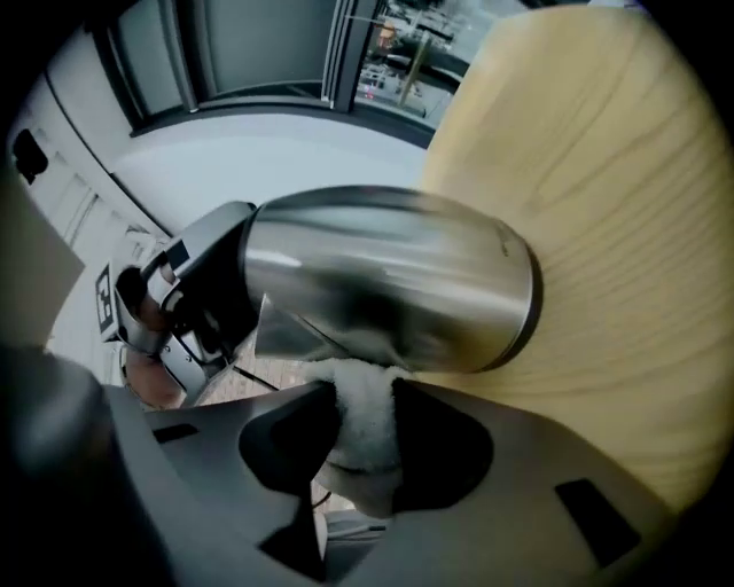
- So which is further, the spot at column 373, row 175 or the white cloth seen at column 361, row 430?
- the spot at column 373, row 175
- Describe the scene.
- A gripper holds a white, fluffy cloth up against a shiny, rounded container beside a pale surface with a wavy grain. Another robotic device with a black-and-white marker is on the left. Behind them are a white wall and dark-framed windows.
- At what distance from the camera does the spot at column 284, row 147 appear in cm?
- 52.2 cm
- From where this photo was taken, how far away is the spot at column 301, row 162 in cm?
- 59.1 cm
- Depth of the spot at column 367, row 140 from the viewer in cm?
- 58.7 cm
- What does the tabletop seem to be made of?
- Light-coloured wood
